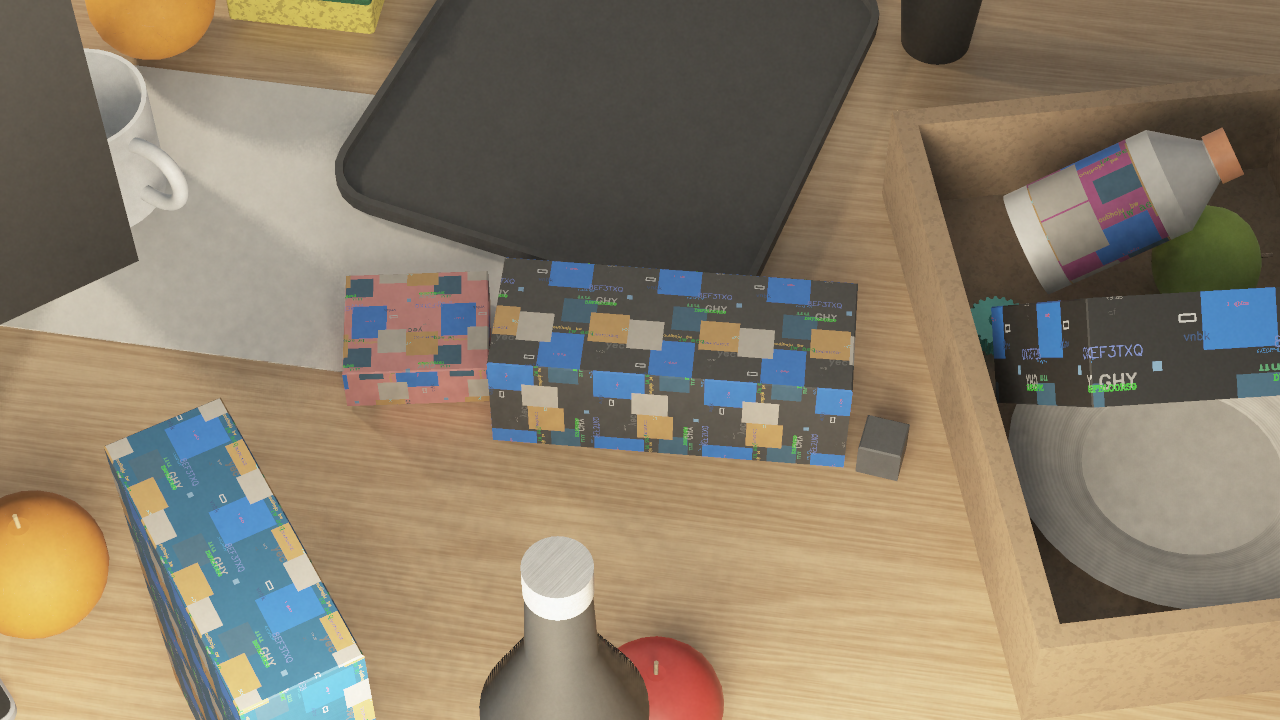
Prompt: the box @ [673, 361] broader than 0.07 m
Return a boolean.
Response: True

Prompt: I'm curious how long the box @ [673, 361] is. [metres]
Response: 0.20 m

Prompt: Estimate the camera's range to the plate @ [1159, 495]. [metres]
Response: 1.33 m

